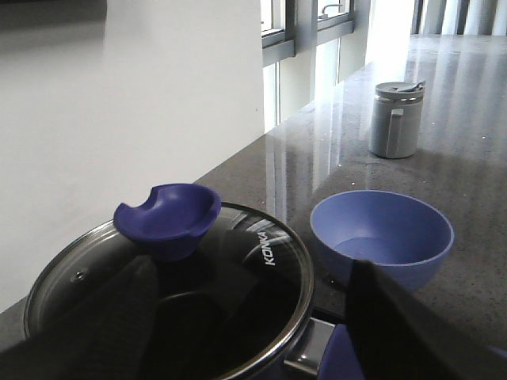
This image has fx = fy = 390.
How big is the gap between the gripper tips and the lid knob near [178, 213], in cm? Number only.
12.8

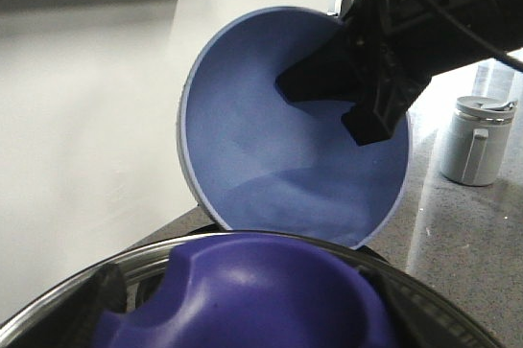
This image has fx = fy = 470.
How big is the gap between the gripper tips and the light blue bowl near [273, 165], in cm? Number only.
21.7

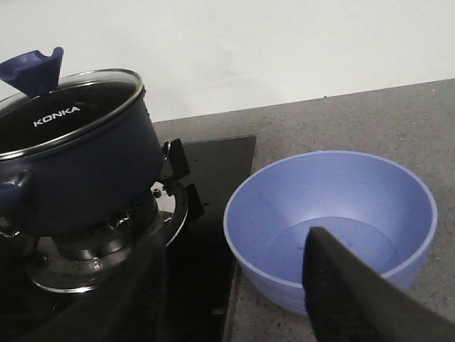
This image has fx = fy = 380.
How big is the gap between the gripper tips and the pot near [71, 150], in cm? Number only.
22.5

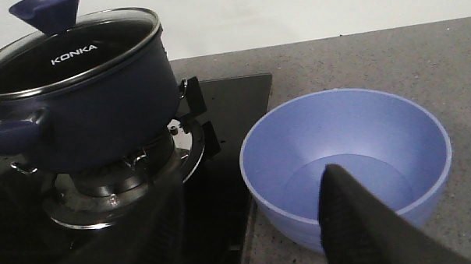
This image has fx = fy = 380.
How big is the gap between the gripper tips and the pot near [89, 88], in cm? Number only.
22.5

